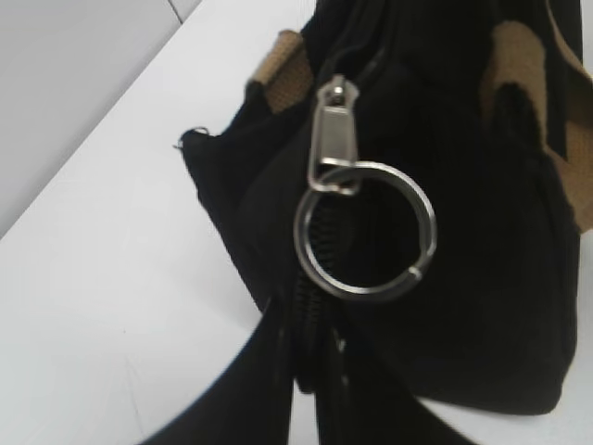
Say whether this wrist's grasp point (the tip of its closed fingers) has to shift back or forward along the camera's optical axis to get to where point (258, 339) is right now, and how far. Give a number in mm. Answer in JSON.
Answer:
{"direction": "back", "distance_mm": 27}

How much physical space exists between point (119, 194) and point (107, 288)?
8.6 centimetres

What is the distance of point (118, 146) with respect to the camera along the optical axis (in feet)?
1.33

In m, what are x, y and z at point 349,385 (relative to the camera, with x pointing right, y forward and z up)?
(0.009, 0.077, -0.030)

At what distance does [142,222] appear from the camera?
1.128ft

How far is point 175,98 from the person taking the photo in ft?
1.39

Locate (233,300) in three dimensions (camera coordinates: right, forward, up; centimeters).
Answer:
(-4.1, 28.3, -5.7)

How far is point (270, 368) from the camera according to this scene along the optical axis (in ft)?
0.27

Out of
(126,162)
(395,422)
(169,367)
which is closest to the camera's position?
(395,422)

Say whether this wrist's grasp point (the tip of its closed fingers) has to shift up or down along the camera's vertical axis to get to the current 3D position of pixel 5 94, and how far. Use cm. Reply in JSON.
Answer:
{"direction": "up", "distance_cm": 13.3}

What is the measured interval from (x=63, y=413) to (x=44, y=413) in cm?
1.4

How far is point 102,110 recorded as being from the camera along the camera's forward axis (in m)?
0.46

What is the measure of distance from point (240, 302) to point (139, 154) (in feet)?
0.61

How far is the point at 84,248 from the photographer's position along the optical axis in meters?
0.34

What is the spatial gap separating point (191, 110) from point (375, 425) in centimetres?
37.9

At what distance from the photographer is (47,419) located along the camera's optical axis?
0.28 metres

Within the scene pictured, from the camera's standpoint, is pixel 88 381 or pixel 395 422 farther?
pixel 88 381

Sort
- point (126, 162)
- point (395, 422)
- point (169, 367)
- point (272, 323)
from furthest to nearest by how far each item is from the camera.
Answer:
point (126, 162), point (169, 367), point (272, 323), point (395, 422)

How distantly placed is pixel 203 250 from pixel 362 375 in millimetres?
246

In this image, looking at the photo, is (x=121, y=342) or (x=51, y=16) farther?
(x=51, y=16)

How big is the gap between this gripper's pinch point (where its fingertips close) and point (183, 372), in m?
0.17

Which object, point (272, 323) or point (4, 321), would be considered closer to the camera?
point (272, 323)

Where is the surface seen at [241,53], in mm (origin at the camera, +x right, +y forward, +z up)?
(-55, 434, 148)

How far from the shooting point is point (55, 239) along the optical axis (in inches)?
14.19

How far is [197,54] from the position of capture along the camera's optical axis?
450 mm

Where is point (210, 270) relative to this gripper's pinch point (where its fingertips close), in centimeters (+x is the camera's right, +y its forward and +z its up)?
(-6.1, 18.2, -0.8)

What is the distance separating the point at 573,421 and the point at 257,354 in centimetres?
18.1
